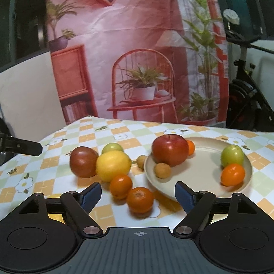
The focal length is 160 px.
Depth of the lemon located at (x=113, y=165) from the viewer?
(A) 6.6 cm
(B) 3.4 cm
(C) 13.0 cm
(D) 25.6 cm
(D)
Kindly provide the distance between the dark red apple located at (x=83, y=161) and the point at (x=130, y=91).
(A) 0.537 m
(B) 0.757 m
(B)
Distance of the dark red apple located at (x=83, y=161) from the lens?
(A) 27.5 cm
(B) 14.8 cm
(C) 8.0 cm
(A)
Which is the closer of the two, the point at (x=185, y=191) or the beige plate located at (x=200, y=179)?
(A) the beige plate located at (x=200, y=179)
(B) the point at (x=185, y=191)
(B)
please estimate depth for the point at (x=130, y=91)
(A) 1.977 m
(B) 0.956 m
(B)
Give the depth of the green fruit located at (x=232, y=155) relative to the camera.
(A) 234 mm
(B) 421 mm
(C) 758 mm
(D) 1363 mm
(A)
